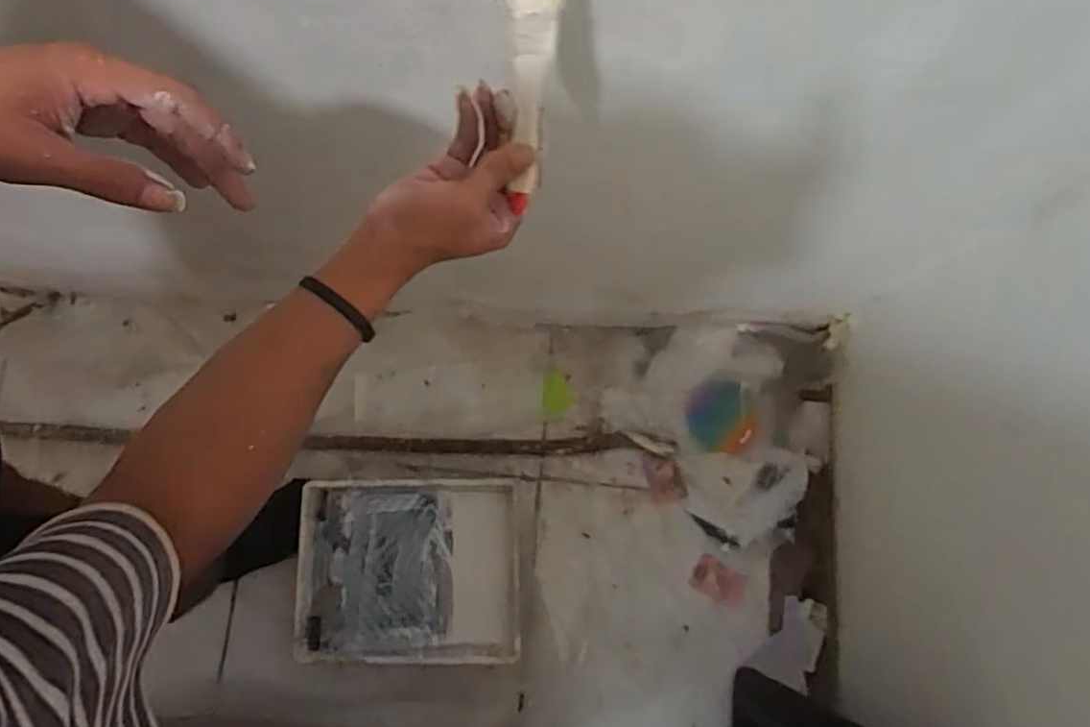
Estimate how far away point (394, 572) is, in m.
1.075
